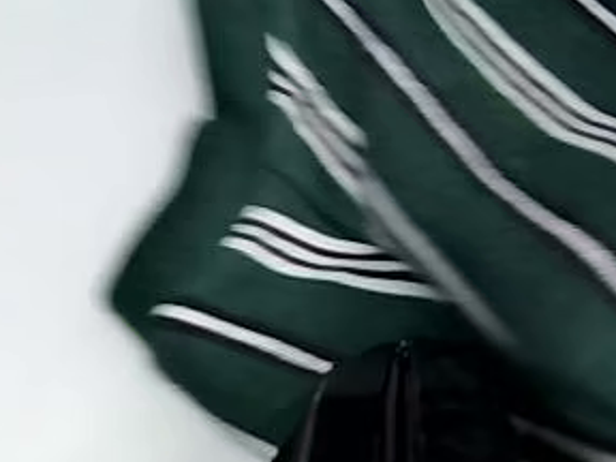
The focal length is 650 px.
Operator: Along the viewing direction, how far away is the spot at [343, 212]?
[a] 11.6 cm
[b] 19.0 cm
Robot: [a]
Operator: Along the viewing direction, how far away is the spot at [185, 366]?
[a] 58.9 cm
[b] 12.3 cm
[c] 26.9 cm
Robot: [b]
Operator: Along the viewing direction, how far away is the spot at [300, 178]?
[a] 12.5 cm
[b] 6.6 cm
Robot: [a]
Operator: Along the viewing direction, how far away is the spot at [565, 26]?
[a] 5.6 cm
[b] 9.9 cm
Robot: [b]
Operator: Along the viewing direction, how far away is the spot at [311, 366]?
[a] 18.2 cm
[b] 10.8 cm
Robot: [b]
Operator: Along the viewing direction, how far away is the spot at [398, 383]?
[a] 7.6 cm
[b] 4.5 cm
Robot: [a]
